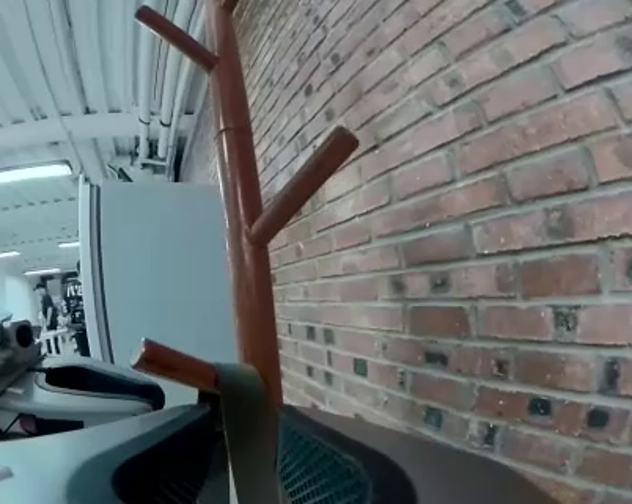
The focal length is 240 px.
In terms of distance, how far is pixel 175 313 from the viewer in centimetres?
59.9

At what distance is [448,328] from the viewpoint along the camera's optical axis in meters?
0.363

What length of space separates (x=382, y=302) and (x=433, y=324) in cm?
10.8

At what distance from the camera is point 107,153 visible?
2024mm

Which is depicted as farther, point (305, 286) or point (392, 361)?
point (305, 286)

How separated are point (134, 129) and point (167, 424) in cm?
259.9

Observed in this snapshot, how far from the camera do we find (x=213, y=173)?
53.51 inches

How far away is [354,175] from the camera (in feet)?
1.693

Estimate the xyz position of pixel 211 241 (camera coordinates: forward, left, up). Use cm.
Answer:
(71.8, 33.2, 4.4)

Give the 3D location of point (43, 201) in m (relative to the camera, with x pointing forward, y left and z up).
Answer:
(2.155, 4.046, 1.056)

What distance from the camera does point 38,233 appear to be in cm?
270.3

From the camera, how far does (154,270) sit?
0.585m

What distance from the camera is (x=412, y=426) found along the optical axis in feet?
1.267

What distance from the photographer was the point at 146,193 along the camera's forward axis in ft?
2.012

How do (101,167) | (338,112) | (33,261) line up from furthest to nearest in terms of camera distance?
(33,261) → (101,167) → (338,112)

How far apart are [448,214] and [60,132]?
276.2 cm

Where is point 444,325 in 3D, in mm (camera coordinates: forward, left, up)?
(369, -211, -110)

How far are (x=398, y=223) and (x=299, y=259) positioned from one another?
1.050ft

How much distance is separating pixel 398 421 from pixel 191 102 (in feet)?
8.109

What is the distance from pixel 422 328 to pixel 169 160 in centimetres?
256.2

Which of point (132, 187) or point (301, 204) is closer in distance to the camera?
point (301, 204)

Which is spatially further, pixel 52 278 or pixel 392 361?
pixel 52 278

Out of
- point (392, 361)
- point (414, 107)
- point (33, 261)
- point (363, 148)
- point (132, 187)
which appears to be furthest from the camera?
point (33, 261)
